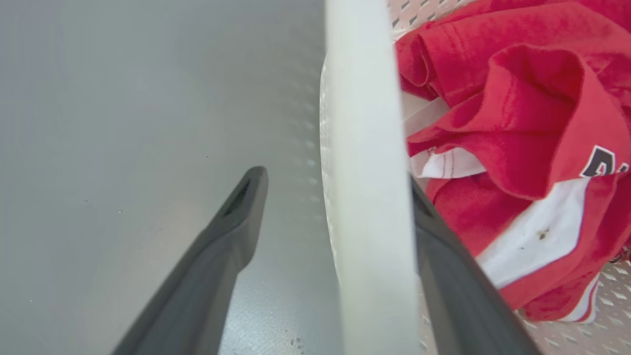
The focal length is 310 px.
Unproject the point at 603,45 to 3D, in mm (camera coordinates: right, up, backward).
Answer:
(129, 59, -129)

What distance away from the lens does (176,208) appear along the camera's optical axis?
19.3cm

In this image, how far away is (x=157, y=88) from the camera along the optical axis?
0.597 ft

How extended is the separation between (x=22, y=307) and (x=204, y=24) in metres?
0.20

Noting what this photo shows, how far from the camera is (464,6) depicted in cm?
15.3

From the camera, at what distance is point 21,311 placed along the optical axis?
7.19 inches

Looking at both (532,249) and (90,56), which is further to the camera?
(90,56)

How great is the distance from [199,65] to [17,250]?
0.15 m

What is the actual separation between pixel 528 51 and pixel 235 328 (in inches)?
8.85

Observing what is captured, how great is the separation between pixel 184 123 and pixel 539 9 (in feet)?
0.65

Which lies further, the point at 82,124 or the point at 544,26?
the point at 82,124

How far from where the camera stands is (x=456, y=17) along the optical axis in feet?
0.49

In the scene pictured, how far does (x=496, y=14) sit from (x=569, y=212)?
9.7 cm

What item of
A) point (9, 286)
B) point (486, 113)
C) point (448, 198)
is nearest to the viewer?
point (486, 113)

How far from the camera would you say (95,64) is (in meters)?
0.17

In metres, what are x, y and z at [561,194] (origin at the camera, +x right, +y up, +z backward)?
(0.109, -0.008, -0.135)

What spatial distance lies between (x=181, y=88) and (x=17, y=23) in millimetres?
97

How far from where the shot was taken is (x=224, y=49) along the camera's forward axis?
18.6cm

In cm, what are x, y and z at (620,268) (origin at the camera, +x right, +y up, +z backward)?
(19.1, -5.7, -18.7)

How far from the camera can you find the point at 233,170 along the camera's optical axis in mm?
196

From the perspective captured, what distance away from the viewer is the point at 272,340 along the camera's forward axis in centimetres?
21.6

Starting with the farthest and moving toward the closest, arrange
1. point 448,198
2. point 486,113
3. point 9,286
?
point 9,286
point 448,198
point 486,113

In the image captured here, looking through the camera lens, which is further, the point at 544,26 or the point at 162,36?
the point at 162,36
